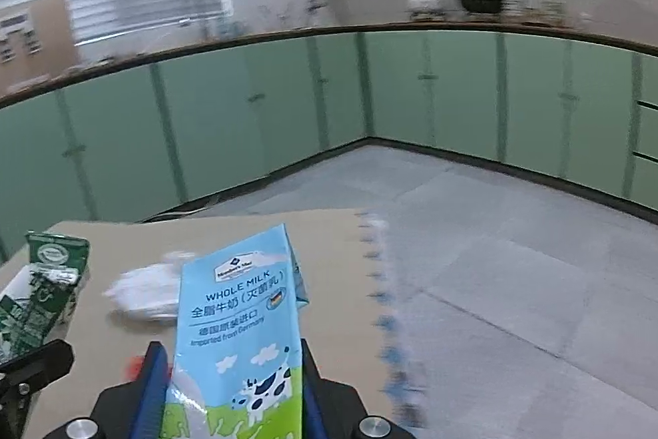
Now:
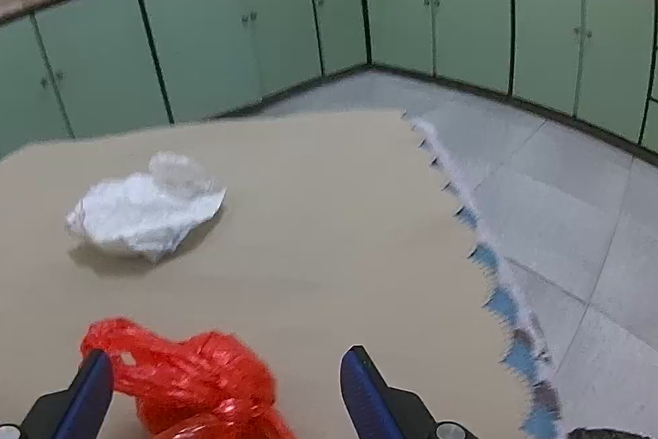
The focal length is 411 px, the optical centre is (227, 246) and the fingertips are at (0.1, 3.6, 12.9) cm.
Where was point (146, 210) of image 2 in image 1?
[163, 291]
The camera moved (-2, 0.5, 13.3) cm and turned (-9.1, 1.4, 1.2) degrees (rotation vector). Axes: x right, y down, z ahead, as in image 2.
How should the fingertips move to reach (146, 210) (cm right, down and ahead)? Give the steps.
Same point in image 1: (163, 291)
Lens distortion: too large to triangulate
Depth ≈ 26.9 cm
Right of the camera = (x - centre x) * depth / focal length = (146 - 227) * 26.9 / 411 = -5.3 cm
Down from the camera = (y - centre y) * depth / focal length = (210 - 246) * 26.9 / 411 = -2.4 cm
From the fingertips = (right, down, depth) - fingertips = (-5.3, -2.4, 26.9) - (0.1, 3.6, 12.9) = (-5.4, -6.0, 14.0) cm
Would the fingertips close on that exact spot? no
